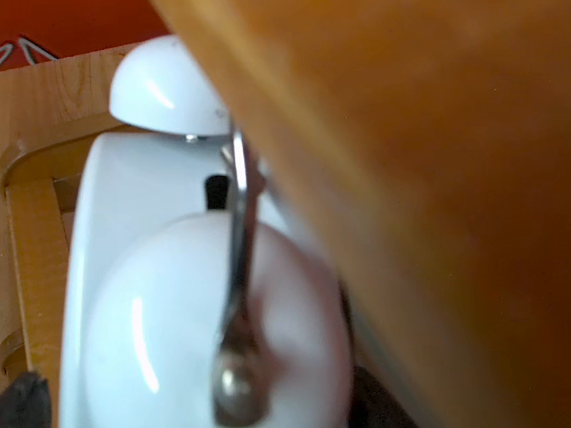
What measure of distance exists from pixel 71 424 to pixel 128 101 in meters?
0.063

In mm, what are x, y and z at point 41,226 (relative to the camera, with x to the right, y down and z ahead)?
(-98, 6, 171)

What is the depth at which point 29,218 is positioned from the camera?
6.76 inches

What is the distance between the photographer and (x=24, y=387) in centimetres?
8.4

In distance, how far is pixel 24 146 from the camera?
0.175m

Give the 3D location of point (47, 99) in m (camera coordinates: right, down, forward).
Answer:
(-0.257, -0.113, 0.446)

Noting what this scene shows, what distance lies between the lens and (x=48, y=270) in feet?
0.531

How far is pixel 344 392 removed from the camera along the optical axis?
85 millimetres

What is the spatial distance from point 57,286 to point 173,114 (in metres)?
0.094

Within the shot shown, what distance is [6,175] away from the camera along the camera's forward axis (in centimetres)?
17.4

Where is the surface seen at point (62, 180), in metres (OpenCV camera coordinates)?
(-0.098, -0.013, 0.188)

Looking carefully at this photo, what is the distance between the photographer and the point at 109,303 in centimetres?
7.7

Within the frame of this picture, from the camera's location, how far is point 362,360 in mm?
109

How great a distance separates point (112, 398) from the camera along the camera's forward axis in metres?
0.075
